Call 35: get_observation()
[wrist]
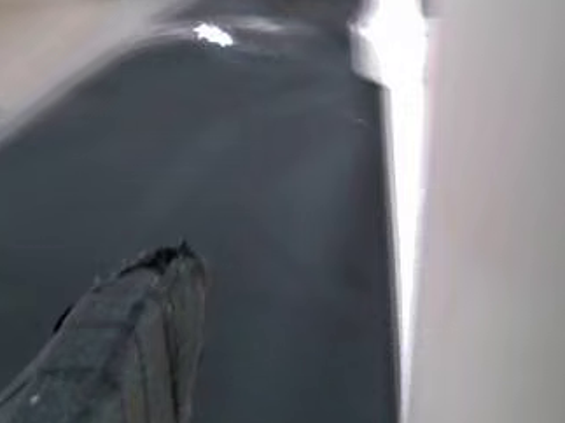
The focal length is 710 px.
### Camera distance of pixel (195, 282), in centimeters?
Pixel (195, 282) lies at roughly 9.6 centimeters from the camera.

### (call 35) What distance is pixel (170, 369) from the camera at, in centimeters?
From the lens, pixel (170, 369) is about 8.3 centimeters away.

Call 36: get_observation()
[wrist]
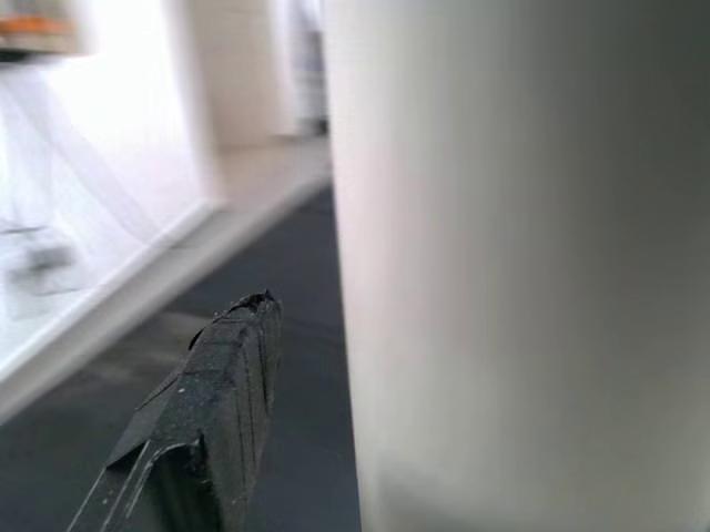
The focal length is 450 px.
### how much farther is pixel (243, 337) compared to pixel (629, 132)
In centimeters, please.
Subtracting the depth of pixel (629, 132) from that of pixel (243, 337) gives 4.4 centimeters.

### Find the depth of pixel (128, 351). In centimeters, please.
By my estimate, pixel (128, 351) is 32.4 centimeters from the camera.

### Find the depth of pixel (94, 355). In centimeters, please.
From where the picture was taken, pixel (94, 355) is about 32.2 centimeters away.

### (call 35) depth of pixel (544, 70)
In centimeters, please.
The depth of pixel (544, 70) is 4.7 centimeters.

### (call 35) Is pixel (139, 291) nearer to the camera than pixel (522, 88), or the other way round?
Out of pixel (522, 88) and pixel (139, 291), closest to the camera is pixel (522, 88).

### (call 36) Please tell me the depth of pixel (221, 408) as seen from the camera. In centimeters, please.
The camera sees pixel (221, 408) at a depth of 6.6 centimeters.

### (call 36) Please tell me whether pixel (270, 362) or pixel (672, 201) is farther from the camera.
Out of pixel (270, 362) and pixel (672, 201), the one further from the camera is pixel (270, 362).

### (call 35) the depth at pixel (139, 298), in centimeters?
The camera is separated from pixel (139, 298) by 8.5 centimeters.

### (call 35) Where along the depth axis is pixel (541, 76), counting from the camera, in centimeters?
Looking through the camera, pixel (541, 76) is about 4.7 centimeters away.

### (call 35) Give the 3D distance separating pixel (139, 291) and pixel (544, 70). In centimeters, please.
In the real scene, pixel (139, 291) and pixel (544, 70) are separated by 5.6 centimeters, point to point.

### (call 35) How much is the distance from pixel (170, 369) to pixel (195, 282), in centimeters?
The Euclidean distance from pixel (170, 369) to pixel (195, 282) measures 1.6 centimeters.

